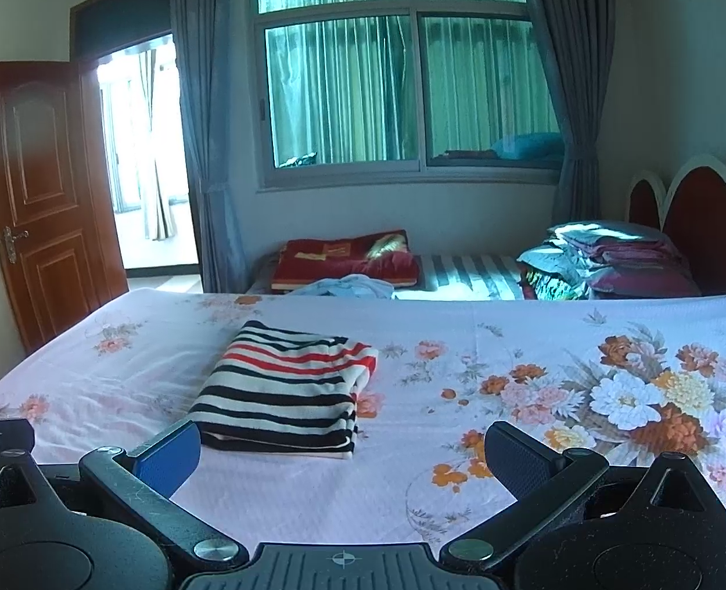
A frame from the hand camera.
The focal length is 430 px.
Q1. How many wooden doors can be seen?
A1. One

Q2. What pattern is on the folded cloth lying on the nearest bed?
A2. Horizontal stripes

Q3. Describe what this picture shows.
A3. A bedroom seen over a gripper, with a folded cloth on a flower-covered bed, more bedding behind it, a curtained window and an open wooden door.

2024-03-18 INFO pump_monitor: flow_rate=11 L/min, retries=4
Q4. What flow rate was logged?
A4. The logged flow rate was 11 L/min.

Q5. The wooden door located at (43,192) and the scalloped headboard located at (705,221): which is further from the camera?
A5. wooden door

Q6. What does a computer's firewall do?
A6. It filters network traffic, blocking connections that its rules do not allow.

